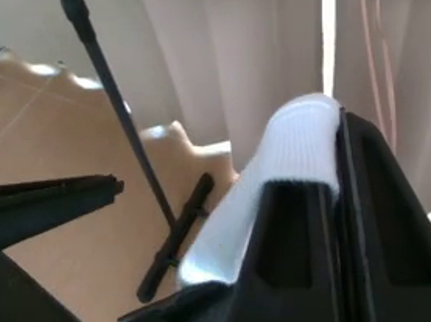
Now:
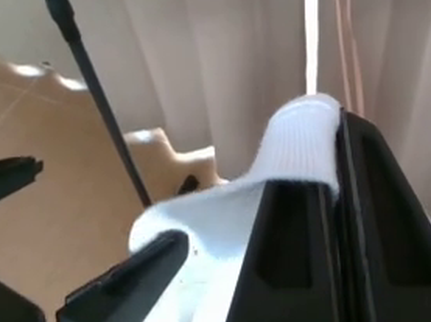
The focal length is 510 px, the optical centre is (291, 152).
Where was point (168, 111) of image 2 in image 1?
[185, 104]
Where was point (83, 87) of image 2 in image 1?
[98, 86]
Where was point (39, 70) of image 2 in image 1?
[54, 69]
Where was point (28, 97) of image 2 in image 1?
[43, 96]
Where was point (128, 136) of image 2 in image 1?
[143, 133]
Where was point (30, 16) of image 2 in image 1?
[44, 14]
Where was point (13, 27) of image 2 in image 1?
[27, 25]
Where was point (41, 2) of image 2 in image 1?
[55, 1]
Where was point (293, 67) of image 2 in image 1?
[309, 63]
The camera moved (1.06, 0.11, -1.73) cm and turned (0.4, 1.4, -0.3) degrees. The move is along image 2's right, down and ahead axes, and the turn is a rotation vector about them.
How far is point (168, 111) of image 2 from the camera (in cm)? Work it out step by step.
In image 1: (185, 104)
Lens distortion: small
Without the rotation = (185, 104) rotated by (-0.4, -1.4, 0.3) degrees = (172, 107)
Parallax in x = 172 − 168 = 4 px, too small to triangulate
Depth ≈ 140.7 cm
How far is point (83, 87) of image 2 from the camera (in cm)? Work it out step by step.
In image 1: (98, 86)
Lens distortion: small
Without the rotation = (98, 86) rotated by (-0.4, -1.4, 0.3) degrees = (84, 88)
Parallax in x = 84 − 83 = 1 px, too small to triangulate
Depth ≈ 180.0 cm
